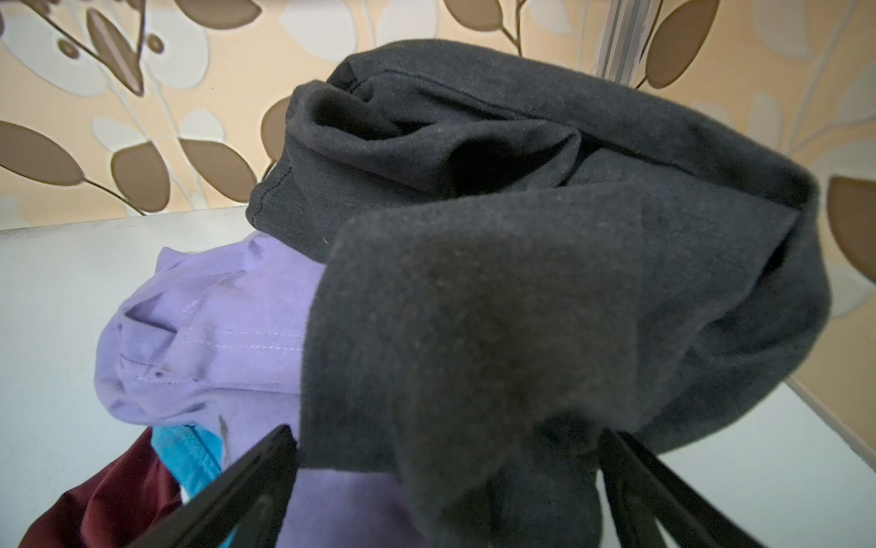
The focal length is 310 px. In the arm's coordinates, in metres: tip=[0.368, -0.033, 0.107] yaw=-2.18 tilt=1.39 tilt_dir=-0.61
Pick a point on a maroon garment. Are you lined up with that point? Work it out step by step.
Maroon garment: pixel (105, 512)
Going straight down, the gripper lands at: (449, 543)
Gap right in the picture ≈ -0.164 m
Gap up in the picture ≈ 0.008 m
Picture right, in the arm's axes = (cos(yaw), sin(yaw)) = (cos(-2.18), sin(-2.18)) = (-0.572, -0.820)
Picture up, in the arm's axes = (-sin(yaw), cos(yaw)) = (0.820, -0.572)
Move = gap right × picture right + gap up × picture up = -0.164 × (-0.572, -0.820) + 0.008 × (0.820, -0.572) = (0.100, 0.130) m
New position = tip + move = (0.368, -0.033) + (0.100, 0.130) = (0.468, 0.097) m
Distance to move = √(0.100² + 0.130²) = 0.164 m
Lined up (within 0.02 m)? 0.164 ≥ 0.02, so no
